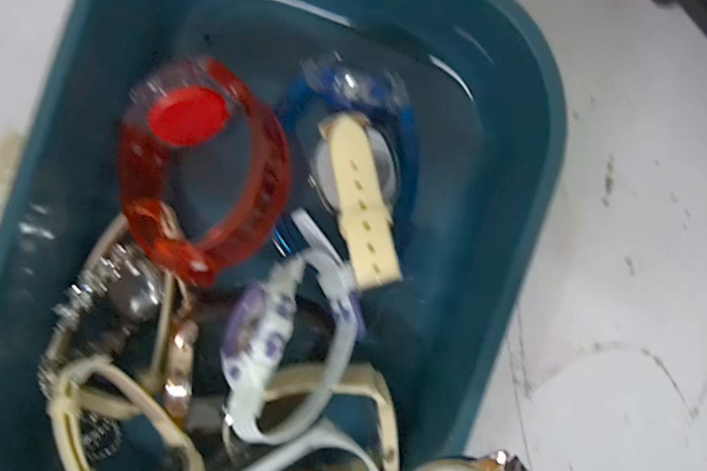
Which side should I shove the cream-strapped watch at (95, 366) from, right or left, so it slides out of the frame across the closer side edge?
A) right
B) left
A

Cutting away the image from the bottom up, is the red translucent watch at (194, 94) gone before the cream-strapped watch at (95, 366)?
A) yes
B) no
B

